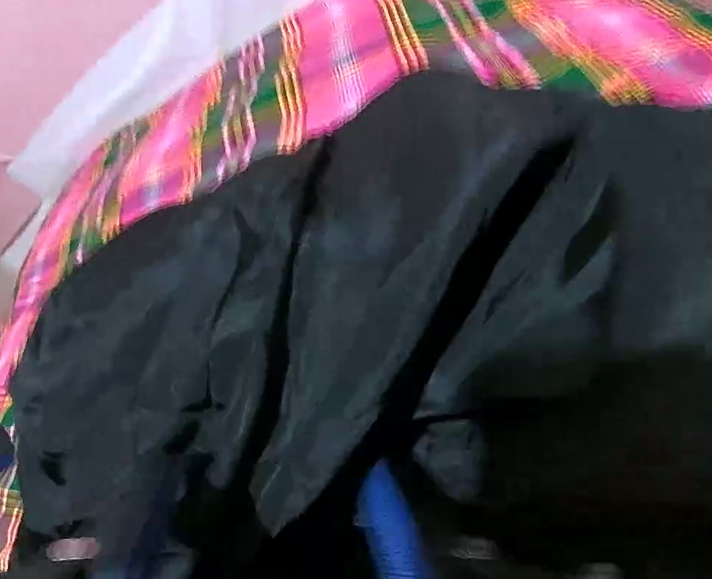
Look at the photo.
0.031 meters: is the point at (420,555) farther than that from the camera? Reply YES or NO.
YES
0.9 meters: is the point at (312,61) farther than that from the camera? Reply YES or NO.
NO
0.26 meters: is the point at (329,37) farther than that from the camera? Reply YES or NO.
YES
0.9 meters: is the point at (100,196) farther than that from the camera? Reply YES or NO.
NO
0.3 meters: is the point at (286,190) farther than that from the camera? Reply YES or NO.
NO
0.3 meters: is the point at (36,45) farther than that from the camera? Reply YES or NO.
YES
